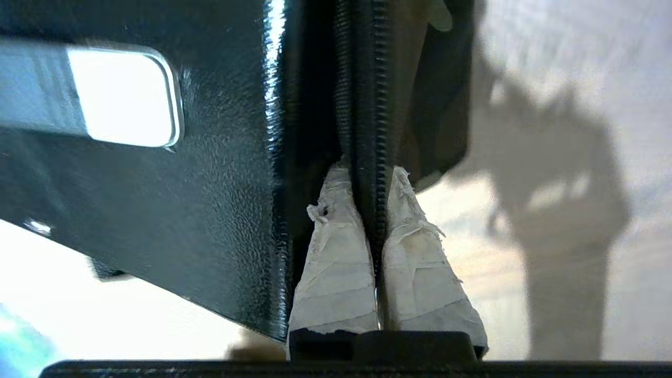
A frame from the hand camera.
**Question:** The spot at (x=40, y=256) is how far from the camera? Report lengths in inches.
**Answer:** 17.7 inches.

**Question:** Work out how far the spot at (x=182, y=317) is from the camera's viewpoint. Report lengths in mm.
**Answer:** 491 millimetres.

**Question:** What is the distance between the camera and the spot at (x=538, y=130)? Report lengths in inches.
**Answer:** 12.8 inches.

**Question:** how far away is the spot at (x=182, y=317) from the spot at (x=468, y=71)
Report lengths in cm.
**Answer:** 49.4 centimetres.

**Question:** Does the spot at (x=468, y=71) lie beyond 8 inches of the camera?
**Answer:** Yep.

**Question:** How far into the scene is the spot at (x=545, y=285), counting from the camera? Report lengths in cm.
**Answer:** 41.9 centimetres.

